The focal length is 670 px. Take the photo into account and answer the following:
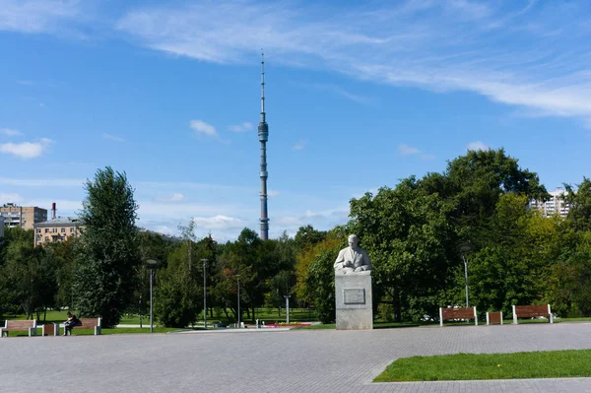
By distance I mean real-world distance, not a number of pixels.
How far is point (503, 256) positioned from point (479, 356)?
26944 millimetres

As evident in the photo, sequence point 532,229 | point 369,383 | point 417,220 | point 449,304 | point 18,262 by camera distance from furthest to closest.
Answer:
point 18,262
point 532,229
point 449,304
point 417,220
point 369,383

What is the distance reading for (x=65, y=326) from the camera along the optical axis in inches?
1156

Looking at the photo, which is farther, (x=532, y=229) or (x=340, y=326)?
(x=532, y=229)

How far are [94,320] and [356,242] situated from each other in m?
12.8

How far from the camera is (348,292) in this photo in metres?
25.7

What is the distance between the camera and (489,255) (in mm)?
38562

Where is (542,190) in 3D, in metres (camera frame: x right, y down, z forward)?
(24.00, -0.57, 64.81)

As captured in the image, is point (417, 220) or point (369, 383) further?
point (417, 220)

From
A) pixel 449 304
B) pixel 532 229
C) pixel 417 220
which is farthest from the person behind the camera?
pixel 532 229

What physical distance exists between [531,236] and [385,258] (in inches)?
940

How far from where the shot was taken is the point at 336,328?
26.6m

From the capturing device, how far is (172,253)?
7575 centimetres

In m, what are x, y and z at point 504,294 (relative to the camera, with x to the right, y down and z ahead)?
(11.56, 5.38, 36.78)

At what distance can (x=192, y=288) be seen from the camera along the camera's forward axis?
149 feet

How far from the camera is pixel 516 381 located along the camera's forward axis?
10.8 meters

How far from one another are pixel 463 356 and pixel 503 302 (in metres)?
23.7

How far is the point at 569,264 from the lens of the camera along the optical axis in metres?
44.0

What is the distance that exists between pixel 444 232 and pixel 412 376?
2454 cm

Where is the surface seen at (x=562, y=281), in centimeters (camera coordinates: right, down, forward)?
(1750, 554, 4359)

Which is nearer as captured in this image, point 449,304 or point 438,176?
point 449,304

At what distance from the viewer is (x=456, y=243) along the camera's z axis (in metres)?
36.7

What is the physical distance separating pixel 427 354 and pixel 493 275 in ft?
74.5
